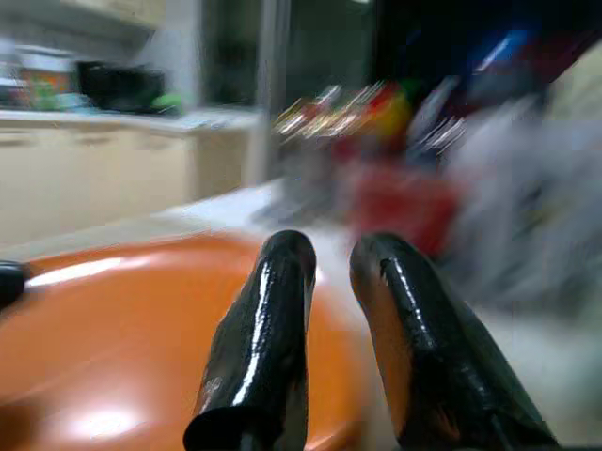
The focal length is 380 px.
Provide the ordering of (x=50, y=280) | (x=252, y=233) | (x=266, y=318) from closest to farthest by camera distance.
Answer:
(x=266, y=318) → (x=50, y=280) → (x=252, y=233)

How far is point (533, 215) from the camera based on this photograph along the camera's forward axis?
25.8 cm

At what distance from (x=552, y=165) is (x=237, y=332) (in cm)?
28.0

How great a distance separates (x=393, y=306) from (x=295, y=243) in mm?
29

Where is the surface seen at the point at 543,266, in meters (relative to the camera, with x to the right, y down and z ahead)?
(0.169, 0.031, 0.263)

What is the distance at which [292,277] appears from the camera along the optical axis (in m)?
0.074

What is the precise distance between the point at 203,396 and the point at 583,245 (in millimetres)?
310

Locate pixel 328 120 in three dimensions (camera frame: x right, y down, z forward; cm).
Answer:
(3.5, -12.6, 47.4)

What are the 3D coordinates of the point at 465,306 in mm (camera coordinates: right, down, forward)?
(29, 15, 67)

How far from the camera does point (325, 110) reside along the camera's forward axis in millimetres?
507

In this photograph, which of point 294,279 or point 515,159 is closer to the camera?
point 294,279

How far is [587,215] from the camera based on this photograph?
10.55 inches

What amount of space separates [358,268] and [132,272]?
0.224m

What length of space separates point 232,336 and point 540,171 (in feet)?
0.879

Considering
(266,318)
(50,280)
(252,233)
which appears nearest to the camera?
(266,318)

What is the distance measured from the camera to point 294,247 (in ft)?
0.281

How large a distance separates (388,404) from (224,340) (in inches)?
1.39

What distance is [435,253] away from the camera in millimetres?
332

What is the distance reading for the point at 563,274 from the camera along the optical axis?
0.913 ft

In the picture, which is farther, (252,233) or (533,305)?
(252,233)

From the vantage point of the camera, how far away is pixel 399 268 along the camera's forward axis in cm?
7.4

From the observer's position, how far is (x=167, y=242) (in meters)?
0.295

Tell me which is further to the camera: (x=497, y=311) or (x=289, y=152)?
(x=289, y=152)
